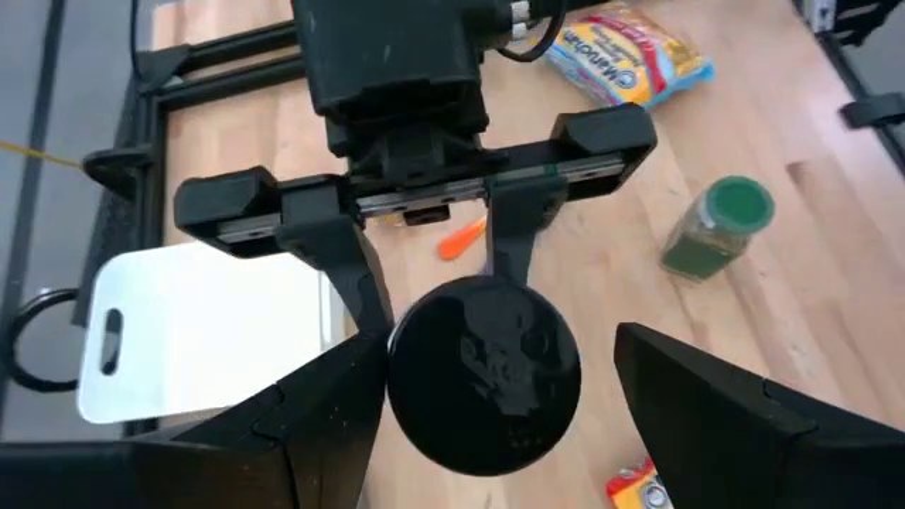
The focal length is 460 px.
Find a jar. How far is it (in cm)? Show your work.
Location: (730, 212)
Edge pixels: (691, 207), (742, 252)
Apparent size = sqrt((742 - 691)^2 + (252 - 207)^2) = 68 px
True size ≈ 4.8 cm
Depth = focal length * true size / apparent size = 460 * 4.8 / 68 = 32.5 cm
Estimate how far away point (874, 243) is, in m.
0.40
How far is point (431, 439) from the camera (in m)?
0.10
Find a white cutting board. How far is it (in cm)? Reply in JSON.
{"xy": [231, 318], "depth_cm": 37.5}
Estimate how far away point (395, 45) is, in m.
0.12
